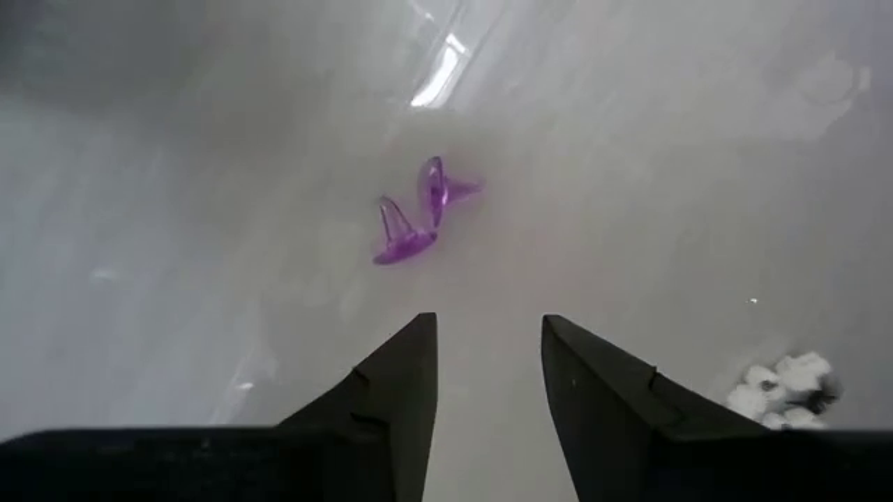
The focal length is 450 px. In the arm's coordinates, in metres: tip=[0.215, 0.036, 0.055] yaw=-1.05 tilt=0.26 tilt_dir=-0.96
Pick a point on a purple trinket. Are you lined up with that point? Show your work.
Purple trinket: pixel (408, 248)
Going straight down, the gripper lands at: (430, 249)
Gap right in the picture ≈ -0.009 m
Gap up in the picture ≈ 0.002 m
Picture right, in the arm's axes = (cos(yaw), sin(yaw)) = (cos(-1.05), sin(-1.05)) = (0.498, -0.867)
Picture up, in the arm's axes = (-sin(yaw), cos(yaw)) = (0.867, 0.498)
Move = gap right × picture right + gap up × picture up = -0.009 × (0.498, -0.867) + 0.002 × (0.867, 0.498) = (-0.003, 0.009) m
Goal = tip + move = (0.215, 0.036) + (-0.003, 0.009) = (0.212, 0.045) m
Distance to move = √((-0.003)² + 0.009²) = 0.009 m
Lined up (within 0.02 m)? 0.009 < 0.02, so yes
